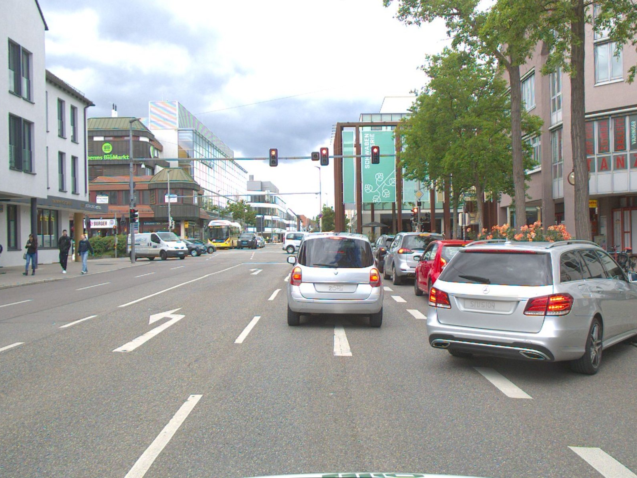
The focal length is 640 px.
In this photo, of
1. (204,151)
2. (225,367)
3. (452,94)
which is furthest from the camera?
(204,151)

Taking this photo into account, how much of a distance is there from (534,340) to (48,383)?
5039mm

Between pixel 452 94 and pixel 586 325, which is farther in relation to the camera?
pixel 452 94

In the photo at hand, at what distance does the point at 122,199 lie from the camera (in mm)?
77601

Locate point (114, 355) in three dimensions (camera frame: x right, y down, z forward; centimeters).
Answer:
(-257, 141, 820)

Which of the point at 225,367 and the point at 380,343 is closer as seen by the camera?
the point at 225,367

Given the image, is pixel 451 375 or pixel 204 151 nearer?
pixel 451 375

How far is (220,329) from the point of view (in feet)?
34.9

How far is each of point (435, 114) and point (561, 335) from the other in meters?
21.2

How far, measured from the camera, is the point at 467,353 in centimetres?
809

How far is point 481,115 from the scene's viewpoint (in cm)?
2803

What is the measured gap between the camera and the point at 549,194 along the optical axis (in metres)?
36.1

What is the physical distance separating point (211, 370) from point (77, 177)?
1549 inches

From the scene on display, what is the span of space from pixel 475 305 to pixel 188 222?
72.8 meters

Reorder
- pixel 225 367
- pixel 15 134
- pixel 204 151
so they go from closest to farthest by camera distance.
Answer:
1. pixel 225 367
2. pixel 15 134
3. pixel 204 151

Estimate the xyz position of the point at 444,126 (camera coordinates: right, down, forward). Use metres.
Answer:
(5.24, -4.45, 26.53)

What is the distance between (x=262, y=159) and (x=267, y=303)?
2529cm

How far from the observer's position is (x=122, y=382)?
682 centimetres

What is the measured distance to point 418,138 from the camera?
27.8m

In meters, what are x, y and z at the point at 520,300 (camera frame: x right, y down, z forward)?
(2.19, 0.64, 6.88)

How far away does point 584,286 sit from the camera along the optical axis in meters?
7.13

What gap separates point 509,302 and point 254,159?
32888 millimetres

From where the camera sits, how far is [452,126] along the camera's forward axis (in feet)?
89.4
